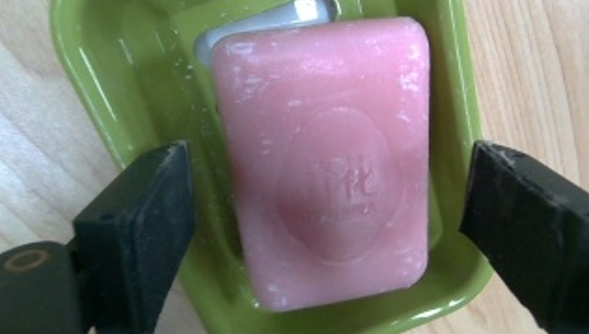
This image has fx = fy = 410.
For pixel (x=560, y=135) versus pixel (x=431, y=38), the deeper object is pixel (x=560, y=135).
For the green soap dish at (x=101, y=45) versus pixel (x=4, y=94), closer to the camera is the green soap dish at (x=101, y=45).
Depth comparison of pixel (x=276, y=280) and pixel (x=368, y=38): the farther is pixel (x=276, y=280).
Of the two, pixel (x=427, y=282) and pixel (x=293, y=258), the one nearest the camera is pixel (x=293, y=258).
